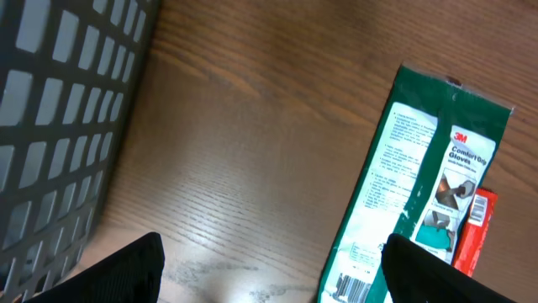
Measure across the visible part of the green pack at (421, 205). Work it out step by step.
Real size ≈ 12.4 cm
Opposite edges: (357, 181), (463, 221)
Size in pixels = √((463 − 357)² + (221 − 181)²) = 113 px
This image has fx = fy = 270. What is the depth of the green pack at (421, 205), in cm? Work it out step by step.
Depth = focal length × real size ÷ size in pixels = 270 × 12.4 ÷ 113 = 29.6 cm
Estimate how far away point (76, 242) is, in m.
0.243
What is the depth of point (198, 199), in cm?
30.0
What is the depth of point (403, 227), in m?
0.295
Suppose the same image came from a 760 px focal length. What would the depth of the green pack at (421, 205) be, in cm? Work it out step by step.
Depth = focal length × real size ÷ size in pixels = 760 × 12.4 ÷ 113 = 83.4 cm
